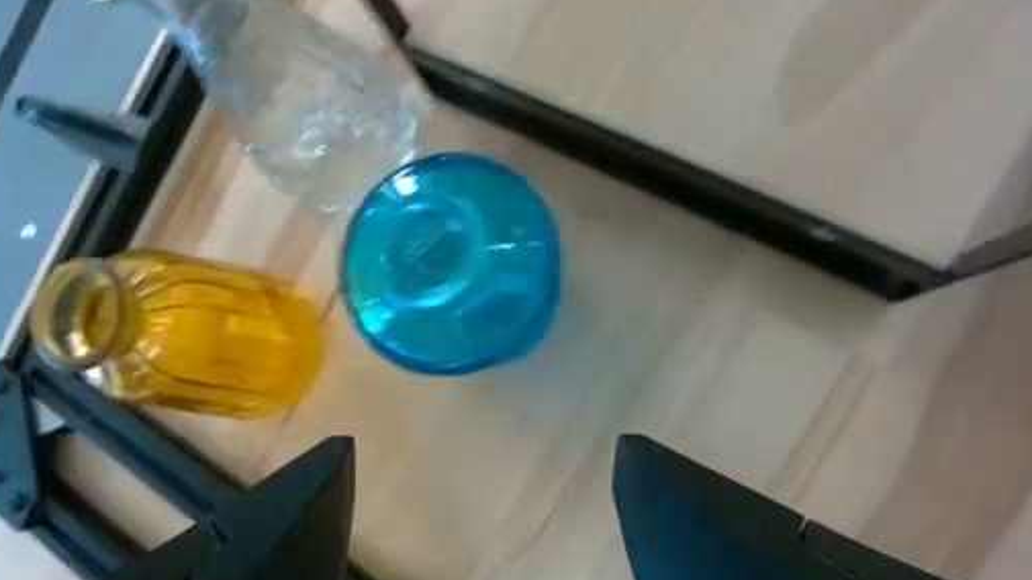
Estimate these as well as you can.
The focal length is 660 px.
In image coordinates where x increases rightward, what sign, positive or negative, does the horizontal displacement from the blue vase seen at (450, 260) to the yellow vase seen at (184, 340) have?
negative

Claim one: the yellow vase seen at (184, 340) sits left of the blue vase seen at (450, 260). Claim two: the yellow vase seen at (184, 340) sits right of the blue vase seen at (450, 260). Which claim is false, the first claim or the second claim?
the second claim

